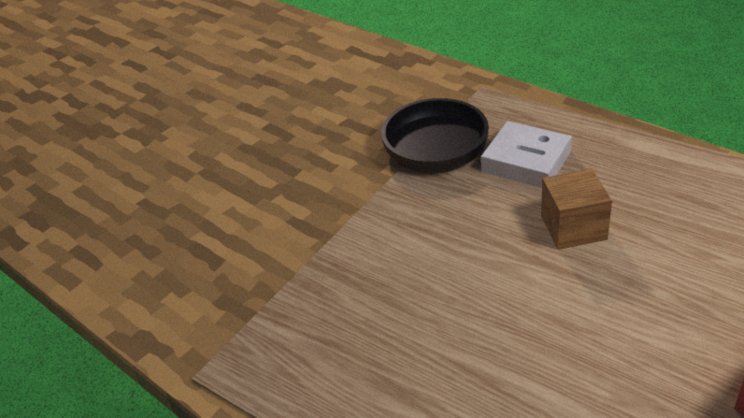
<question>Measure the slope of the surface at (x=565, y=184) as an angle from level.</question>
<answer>0 degrees</answer>
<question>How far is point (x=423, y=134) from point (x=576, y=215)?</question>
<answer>210 mm</answer>
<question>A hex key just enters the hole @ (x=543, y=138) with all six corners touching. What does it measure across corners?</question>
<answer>11 mm</answer>
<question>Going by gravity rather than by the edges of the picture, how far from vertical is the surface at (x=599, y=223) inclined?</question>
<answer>0 degrees</answer>
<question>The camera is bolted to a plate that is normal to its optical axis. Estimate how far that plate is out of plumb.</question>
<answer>41 degrees</answer>
